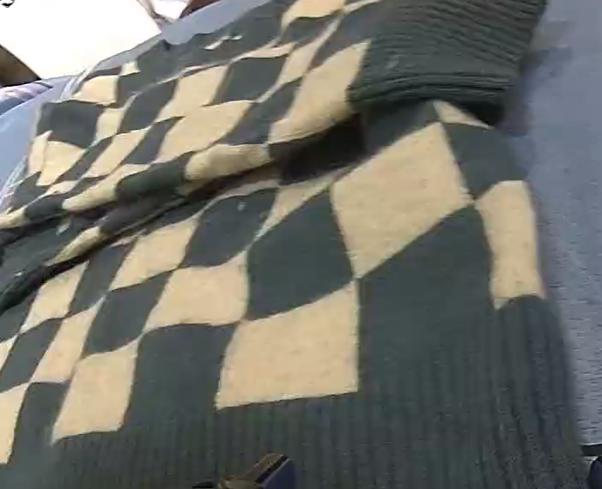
**Question:** Please report the distance between the lens and the spot at pixel (384, 86). I need it in cm.
**Answer:** 25.7

**Question:** Please report the distance between the lens and the spot at pixel (146, 398). I need it in cm.
**Answer:** 24.1

**Question:** Please report the distance between the lens and the spot at pixel (156, 177). I need it in cm.
**Answer:** 35.2

**Question:** Please report the distance between the lens and the spot at pixel (406, 40). I need it in cm.
**Answer:** 26.9

**Question:** Please report the distance between the lens and the spot at pixel (196, 37). I need it in cm.
**Answer:** 54.9

